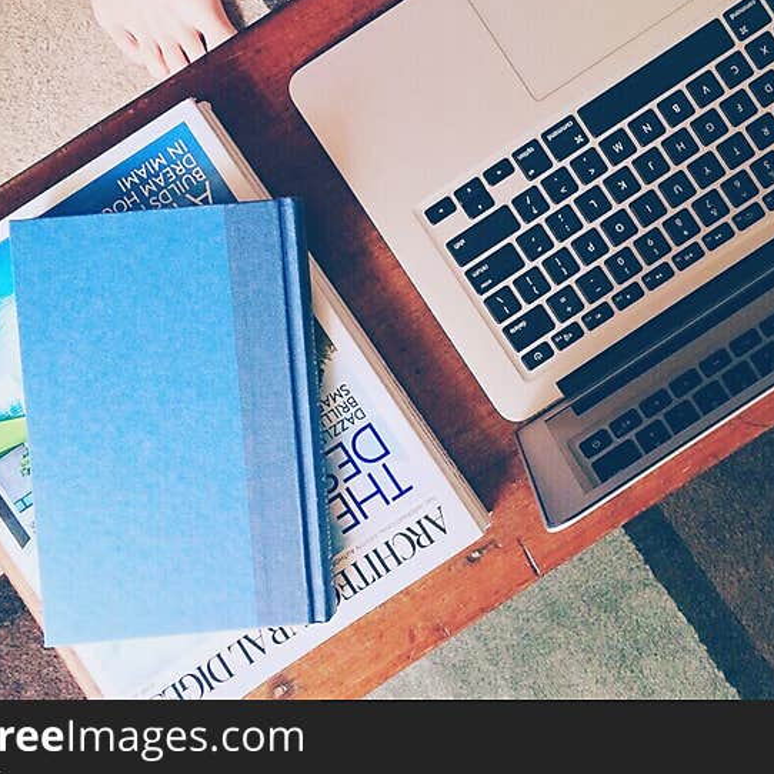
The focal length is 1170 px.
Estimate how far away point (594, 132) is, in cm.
63.8
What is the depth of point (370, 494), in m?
0.655
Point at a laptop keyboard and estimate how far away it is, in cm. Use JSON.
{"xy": [686, 154], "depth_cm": 63.8}
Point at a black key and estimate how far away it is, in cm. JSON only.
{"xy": [656, 77], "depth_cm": 63.7}
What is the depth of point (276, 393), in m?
0.624
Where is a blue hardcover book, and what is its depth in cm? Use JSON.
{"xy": [173, 421], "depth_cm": 62.7}
